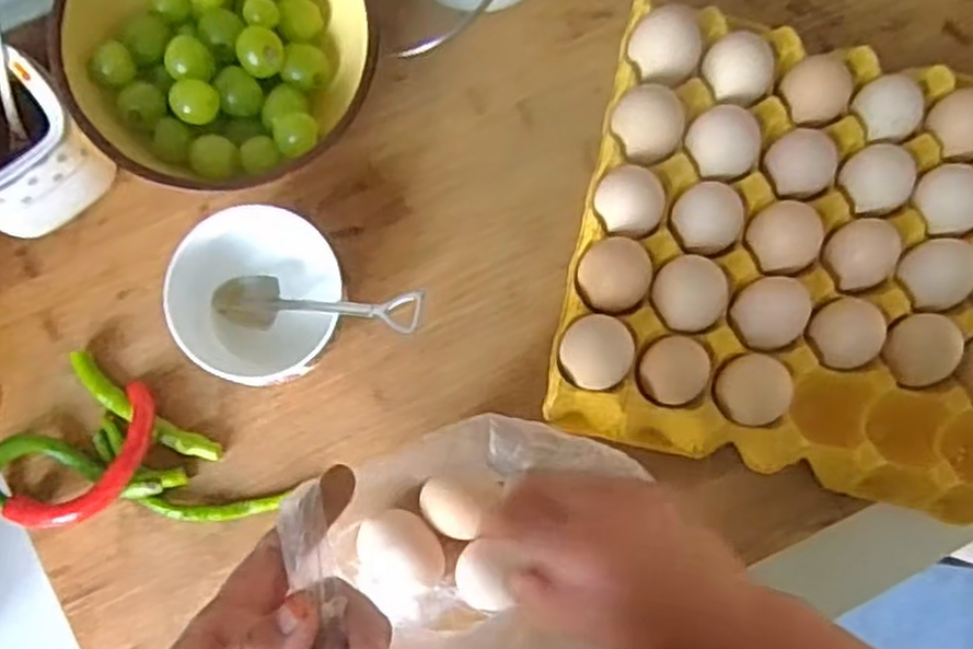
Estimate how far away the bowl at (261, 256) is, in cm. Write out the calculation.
Opposite edges: (162, 288), (346, 288)
True size: about 11.2 cm
Apparent size = 346 - 162 = 184 px
Focal length: about 830 px
Distance = focal length * true size / apparent size = 830 * 11.2 / 184 = 50.5 cm
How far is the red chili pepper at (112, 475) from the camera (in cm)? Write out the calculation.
Opposite edges: (14, 524), (152, 394)
True size: about 11.4 cm
Apparent size = sqrt((152 - 14)^2 + (524 - 394)^2) = 190 px
Distance = focal length * true size / apparent size = 830 * 11.4 / 190 = 49.8 cm
